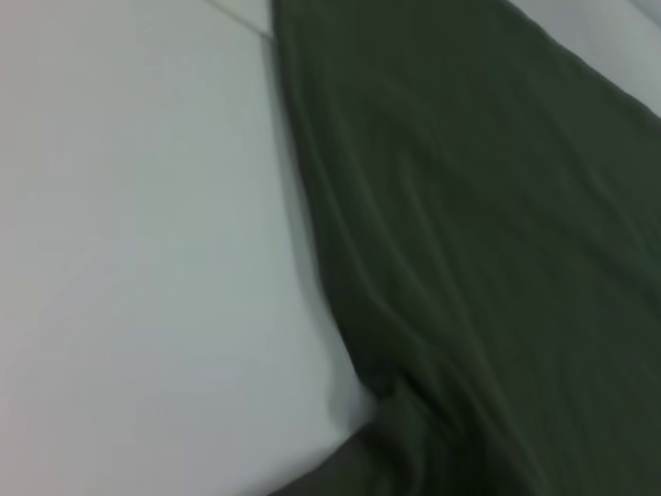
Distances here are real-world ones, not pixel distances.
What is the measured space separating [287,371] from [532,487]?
0.08m

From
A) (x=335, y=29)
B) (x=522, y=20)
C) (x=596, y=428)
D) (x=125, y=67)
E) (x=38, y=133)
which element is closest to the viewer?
(x=38, y=133)

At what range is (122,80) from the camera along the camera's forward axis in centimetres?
29.6

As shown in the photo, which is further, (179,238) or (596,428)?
(596,428)

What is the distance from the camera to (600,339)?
41.3 centimetres

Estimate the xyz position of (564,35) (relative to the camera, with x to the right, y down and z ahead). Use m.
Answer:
(0.184, -0.168, 0.736)

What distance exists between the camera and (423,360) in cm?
28.2

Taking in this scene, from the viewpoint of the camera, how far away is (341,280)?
0.982 ft

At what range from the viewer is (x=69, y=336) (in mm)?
214

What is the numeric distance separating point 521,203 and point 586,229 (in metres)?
0.06

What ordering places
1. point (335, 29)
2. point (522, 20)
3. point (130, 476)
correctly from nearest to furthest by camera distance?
point (130, 476) < point (335, 29) < point (522, 20)

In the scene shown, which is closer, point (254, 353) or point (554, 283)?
point (254, 353)

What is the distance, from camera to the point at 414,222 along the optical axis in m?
0.36

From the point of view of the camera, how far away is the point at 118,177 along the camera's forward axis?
26.3cm

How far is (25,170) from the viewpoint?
239 mm

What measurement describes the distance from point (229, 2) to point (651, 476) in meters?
0.25

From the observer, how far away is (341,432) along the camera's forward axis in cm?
25.7

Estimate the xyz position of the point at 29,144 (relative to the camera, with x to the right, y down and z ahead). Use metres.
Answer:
(-0.080, -0.028, 0.247)

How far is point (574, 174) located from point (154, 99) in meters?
0.30

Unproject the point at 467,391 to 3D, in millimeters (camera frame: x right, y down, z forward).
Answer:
(41, 43, 277)

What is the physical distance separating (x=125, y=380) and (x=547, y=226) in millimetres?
285

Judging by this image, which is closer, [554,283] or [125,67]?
[125,67]

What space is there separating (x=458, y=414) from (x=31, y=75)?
0.515ft
